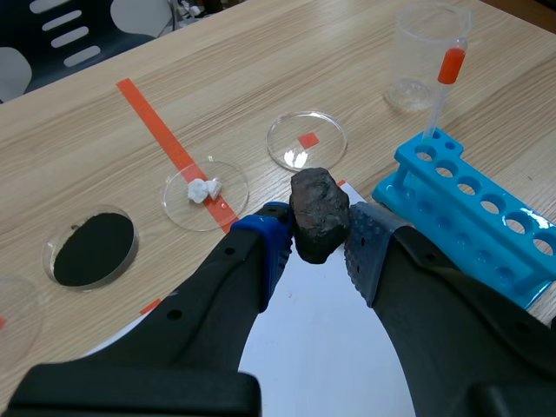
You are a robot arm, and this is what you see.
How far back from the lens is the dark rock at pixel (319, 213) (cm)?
14
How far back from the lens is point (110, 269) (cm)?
31
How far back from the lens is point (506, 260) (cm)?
29
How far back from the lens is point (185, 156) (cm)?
39
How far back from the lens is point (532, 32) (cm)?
49
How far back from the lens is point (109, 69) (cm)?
48
